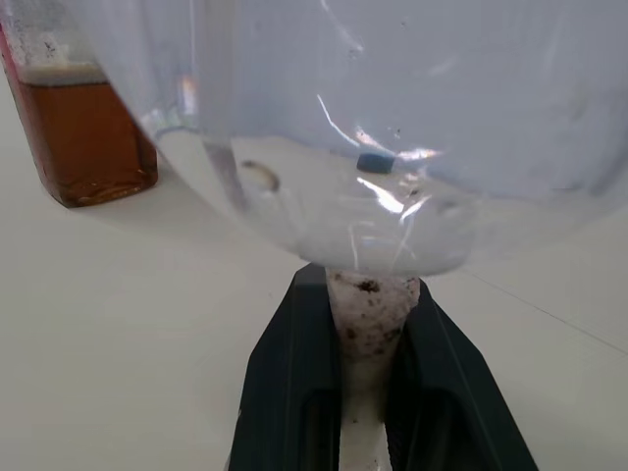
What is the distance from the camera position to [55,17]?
6.67 inches

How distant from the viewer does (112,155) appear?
0.203 m

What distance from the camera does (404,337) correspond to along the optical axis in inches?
2.58

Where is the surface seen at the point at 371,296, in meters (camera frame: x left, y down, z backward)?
(-0.010, 0.010, -0.062)

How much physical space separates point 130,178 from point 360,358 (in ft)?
0.631

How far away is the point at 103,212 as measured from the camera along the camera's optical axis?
0.209 metres

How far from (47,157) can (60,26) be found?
62 millimetres

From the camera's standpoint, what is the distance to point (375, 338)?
0.211 feet

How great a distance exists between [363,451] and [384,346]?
0.026 m

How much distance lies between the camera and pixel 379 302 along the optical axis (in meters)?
0.062

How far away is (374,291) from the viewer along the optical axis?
61 millimetres

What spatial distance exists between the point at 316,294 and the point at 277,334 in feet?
0.034

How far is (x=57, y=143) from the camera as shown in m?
0.189

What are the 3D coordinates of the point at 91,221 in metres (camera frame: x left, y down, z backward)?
(0.115, -0.007, -0.202)

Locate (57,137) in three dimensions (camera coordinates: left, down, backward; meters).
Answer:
(0.125, -0.048, -0.188)

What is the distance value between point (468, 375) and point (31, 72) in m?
0.214

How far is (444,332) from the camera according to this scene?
0.065 metres
